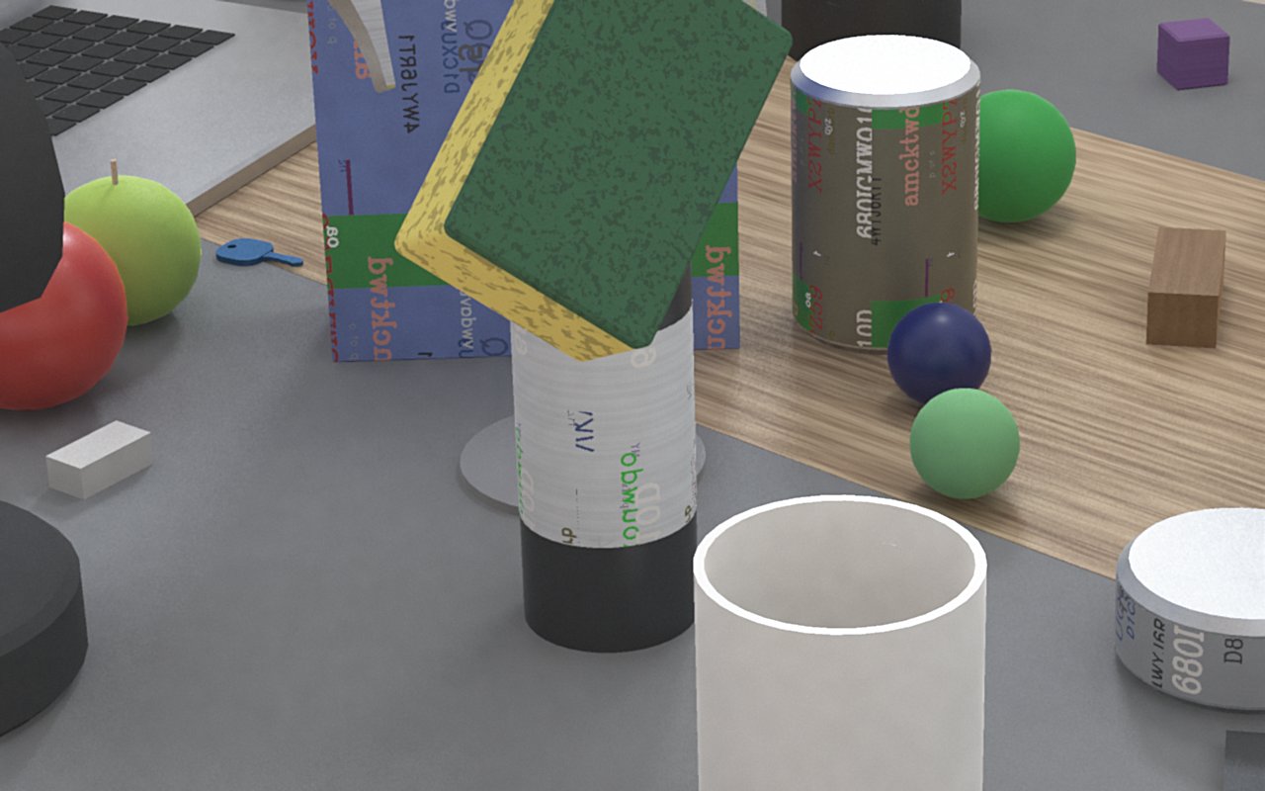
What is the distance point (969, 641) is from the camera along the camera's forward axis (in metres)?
1.006

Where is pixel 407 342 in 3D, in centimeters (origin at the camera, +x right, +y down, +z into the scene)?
(-8.9, -2.1, 136.9)

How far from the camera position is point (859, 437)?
1.299 metres

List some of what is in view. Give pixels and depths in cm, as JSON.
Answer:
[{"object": "mug", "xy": [840, 680], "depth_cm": 98.8}, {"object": "sponge", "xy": [593, 162], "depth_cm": 78.9}]

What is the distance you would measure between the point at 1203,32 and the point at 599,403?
60.1 centimetres

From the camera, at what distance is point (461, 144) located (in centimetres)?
79.8

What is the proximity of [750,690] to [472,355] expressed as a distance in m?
0.397

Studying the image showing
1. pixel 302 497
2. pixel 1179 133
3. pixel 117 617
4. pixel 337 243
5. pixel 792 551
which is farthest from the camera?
pixel 1179 133

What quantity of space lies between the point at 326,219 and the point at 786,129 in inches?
12.44

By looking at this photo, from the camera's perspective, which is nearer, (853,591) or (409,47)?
(853,591)

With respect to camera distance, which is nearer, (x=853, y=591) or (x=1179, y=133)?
(x=853, y=591)

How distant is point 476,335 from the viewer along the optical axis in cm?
136.8

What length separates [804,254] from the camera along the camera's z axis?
136.3 centimetres

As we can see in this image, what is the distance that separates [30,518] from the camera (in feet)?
3.876

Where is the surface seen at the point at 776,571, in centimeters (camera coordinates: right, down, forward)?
(4.4, 5.4, 106.3)

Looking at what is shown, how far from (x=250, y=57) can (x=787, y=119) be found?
266 millimetres

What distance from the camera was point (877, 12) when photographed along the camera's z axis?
1.641m

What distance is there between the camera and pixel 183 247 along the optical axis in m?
1.390
